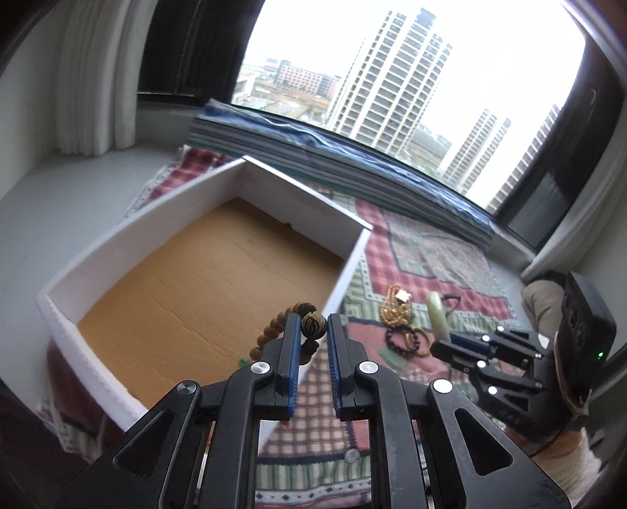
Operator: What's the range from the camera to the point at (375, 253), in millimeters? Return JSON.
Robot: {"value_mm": 585}
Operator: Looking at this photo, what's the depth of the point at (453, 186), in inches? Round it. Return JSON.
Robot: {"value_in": 35}
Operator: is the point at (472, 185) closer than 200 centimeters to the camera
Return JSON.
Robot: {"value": true}
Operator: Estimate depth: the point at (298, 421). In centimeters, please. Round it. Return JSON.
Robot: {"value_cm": 27}
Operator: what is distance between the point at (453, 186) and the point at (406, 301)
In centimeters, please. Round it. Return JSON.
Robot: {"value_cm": 70}
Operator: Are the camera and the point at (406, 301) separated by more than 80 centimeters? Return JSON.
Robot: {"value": false}
